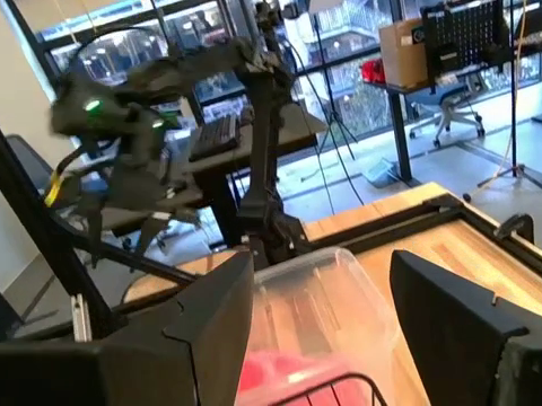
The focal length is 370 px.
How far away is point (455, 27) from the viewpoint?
6.655ft

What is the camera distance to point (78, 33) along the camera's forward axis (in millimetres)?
3242

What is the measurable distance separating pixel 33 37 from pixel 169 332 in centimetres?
397.1

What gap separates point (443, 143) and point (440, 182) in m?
0.78

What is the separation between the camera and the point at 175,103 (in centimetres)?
49.4

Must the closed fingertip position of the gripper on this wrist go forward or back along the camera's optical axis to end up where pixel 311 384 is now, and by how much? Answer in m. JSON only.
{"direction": "forward", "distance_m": 0.231}

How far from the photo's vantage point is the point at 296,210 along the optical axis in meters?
2.87

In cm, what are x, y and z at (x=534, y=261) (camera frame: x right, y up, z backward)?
(40.9, -9.0, -53.9)

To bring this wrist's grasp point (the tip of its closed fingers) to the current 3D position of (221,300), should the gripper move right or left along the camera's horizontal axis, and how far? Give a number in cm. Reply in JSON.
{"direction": "left", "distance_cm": 2.7}

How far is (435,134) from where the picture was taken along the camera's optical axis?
340.9 cm

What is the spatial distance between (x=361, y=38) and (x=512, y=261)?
329.7 centimetres

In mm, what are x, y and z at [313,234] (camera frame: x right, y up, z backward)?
(97, -70, -826)

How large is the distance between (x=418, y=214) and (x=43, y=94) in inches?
138.71

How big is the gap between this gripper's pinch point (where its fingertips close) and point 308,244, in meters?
0.63

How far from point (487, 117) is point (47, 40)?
4.09m

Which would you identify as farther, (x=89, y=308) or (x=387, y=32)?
(x=387, y=32)

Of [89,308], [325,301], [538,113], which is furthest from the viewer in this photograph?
[538,113]

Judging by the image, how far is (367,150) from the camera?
11.477ft

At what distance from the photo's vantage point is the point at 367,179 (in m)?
2.97

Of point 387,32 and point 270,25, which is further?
point 387,32

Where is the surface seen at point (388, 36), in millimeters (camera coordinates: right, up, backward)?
(752, 1059, -2277)

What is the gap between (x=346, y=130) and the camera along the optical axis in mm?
3619

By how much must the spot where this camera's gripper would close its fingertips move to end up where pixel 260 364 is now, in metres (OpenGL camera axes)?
(-0.030, -0.185, -0.353)

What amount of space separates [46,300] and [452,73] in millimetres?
3268

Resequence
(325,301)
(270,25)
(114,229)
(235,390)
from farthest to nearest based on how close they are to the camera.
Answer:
(270,25) → (114,229) → (325,301) → (235,390)

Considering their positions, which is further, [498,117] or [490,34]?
[498,117]

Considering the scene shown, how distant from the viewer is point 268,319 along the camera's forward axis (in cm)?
62.1
